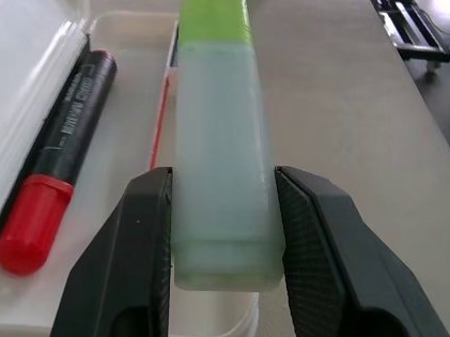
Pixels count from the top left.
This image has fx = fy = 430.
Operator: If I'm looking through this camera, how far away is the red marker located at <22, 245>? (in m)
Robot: 0.132 m
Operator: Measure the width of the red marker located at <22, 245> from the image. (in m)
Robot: 0.016 m
